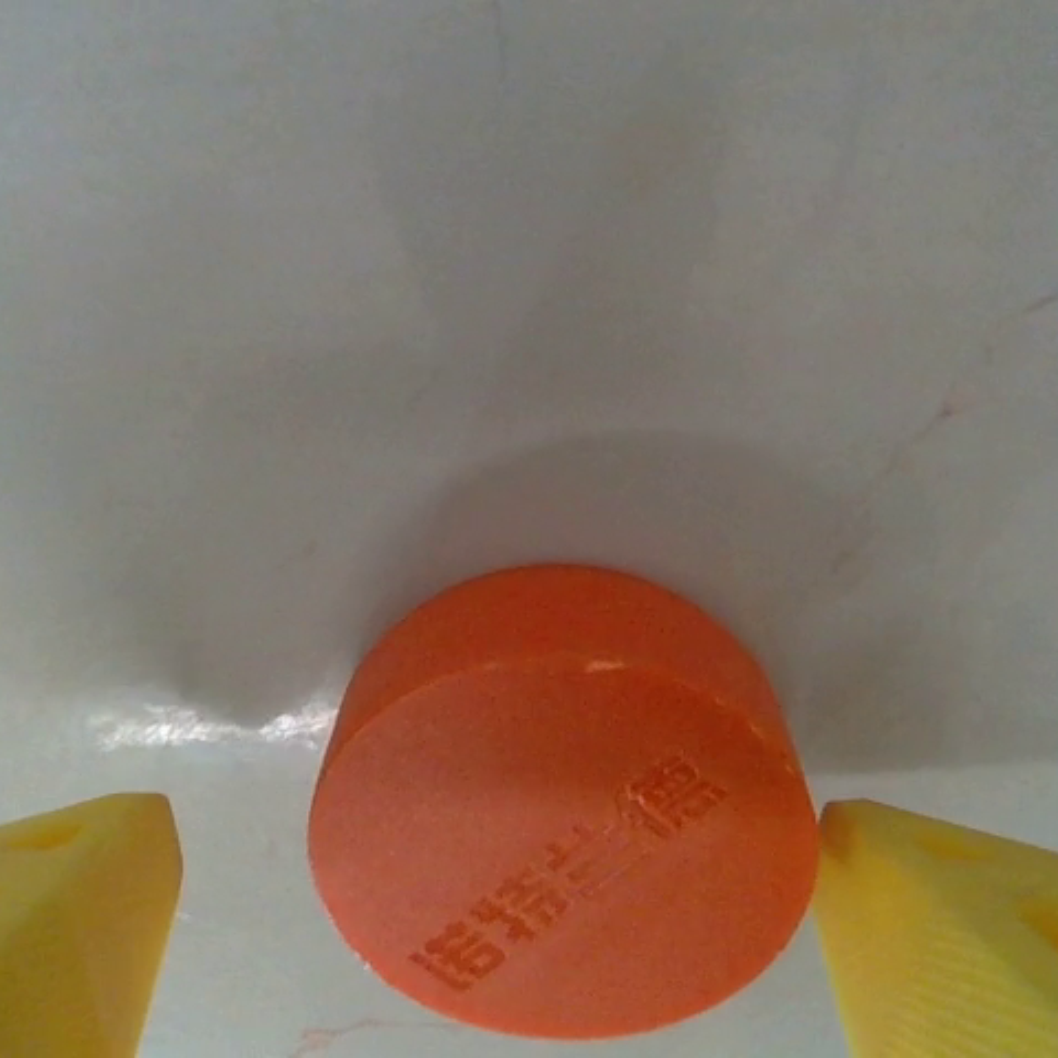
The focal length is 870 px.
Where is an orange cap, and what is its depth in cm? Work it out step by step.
Pixel: (567, 847)
Edges: (317, 886), (785, 730)
Size in pixels = sqrt((785 - 317)**2 + (886 - 730)**2) = 493 px
Real size ~ 4.9 cm
Depth = focal length * real size / size in pixels = 870 * 4.9 / 493 = 8.6 cm
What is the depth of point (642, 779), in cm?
8.1
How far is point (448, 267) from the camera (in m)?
0.080
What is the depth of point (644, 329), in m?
0.081
